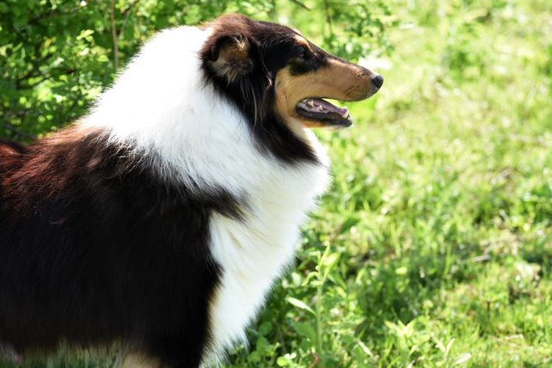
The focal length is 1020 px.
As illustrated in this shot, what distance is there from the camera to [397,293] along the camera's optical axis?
4.65m

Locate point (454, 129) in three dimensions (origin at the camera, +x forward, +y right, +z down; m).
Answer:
(6.05, 1.02, -0.31)

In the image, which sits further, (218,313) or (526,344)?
(526,344)

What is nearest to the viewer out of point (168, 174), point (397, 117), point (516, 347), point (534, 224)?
point (168, 174)

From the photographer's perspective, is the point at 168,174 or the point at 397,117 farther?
the point at 397,117

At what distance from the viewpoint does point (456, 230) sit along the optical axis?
5.11 meters

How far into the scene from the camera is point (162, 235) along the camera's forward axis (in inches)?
131

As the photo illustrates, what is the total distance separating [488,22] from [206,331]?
4445mm

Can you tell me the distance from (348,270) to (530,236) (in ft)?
2.94

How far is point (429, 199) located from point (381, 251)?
477 millimetres

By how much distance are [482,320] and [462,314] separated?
0.09 meters

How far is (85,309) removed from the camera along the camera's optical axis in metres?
3.40

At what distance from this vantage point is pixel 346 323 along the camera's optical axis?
420 cm

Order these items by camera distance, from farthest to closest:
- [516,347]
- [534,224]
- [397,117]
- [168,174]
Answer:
1. [397,117]
2. [534,224]
3. [516,347]
4. [168,174]

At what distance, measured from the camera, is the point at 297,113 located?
11.6 ft

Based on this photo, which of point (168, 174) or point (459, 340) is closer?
point (168, 174)

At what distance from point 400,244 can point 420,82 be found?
1.72m

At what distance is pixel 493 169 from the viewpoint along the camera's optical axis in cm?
561

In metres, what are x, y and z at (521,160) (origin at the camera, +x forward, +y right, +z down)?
(5.62, 1.31, -0.12)

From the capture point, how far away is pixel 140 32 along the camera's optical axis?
14.4 ft

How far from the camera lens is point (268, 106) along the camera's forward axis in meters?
3.42

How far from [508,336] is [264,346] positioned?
1.07 m

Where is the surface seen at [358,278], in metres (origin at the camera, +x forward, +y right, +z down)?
(4.67, 0.37, 0.43)
